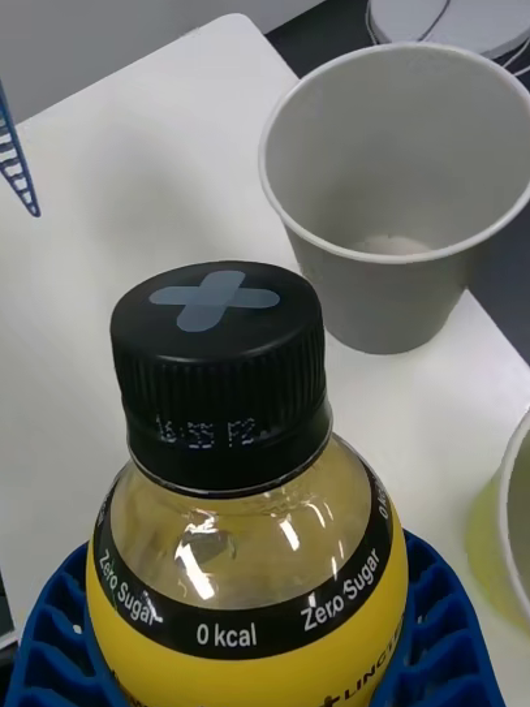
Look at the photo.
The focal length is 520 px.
* **camera range to the spot at pixel (9, 229):** 728 mm
* **front-most of the spot at pixel (107, 237), the spot at pixel (64, 119):** the spot at pixel (107, 237)
* **the spot at pixel (413, 461) observed depth:** 514 mm
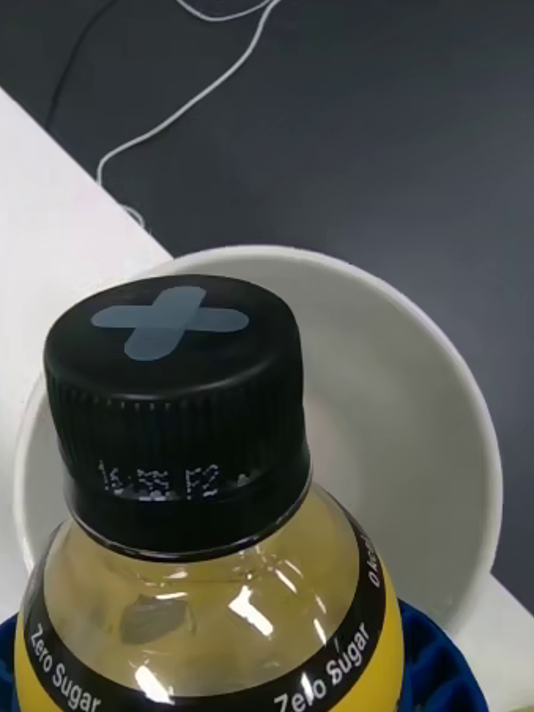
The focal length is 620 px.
* **camera range to the spot at pixel (337, 166):** 1349 mm
* **front-most of the spot at pixel (443, 40), the spot at pixel (490, 663):** the spot at pixel (490, 663)
* **the spot at pixel (120, 24) observed depth:** 1461 mm
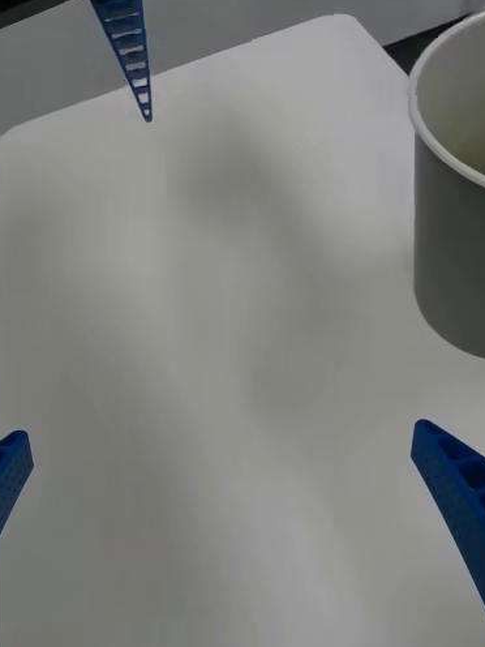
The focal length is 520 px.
* **camera range to the spot at pixel (207, 165):** 666 mm
* **front-most of the spot at pixel (292, 86), the spot at pixel (170, 38):** the spot at pixel (292, 86)
* **the spot at pixel (333, 368) observed depth:** 493 mm
